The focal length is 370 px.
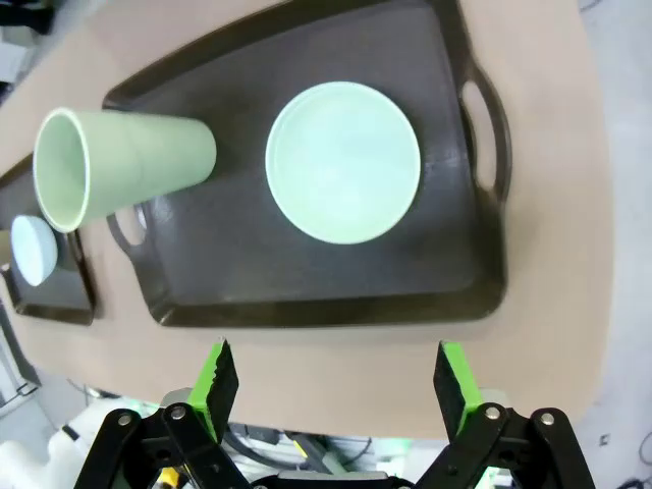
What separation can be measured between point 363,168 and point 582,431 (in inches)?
65.36

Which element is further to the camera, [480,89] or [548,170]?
[548,170]

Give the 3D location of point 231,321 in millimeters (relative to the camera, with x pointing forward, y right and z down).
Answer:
(378, -100, 74)

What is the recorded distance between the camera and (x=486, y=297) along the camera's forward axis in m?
0.29

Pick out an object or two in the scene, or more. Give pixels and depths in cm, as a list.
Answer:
- pale green cup [123, 168]: 22.9 cm
- light blue bowl [31, 250]: 44.5 cm
- pale green bowl [341, 161]: 29.2 cm

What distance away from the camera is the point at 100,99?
38.9 cm

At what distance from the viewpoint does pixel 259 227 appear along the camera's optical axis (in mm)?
355

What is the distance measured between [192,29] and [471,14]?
0.27 metres

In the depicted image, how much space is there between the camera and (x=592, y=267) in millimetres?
266

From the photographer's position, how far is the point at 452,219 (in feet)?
0.96

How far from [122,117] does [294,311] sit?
0.23 m

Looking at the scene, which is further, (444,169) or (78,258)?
(78,258)

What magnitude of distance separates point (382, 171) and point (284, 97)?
0.11 m

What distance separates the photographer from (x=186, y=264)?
39.9cm

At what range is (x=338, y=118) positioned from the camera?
280 millimetres

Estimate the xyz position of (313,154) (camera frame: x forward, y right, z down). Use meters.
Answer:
(0.294, -0.011, -0.078)

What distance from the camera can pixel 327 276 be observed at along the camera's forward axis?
34.7cm

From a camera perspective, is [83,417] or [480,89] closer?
[480,89]
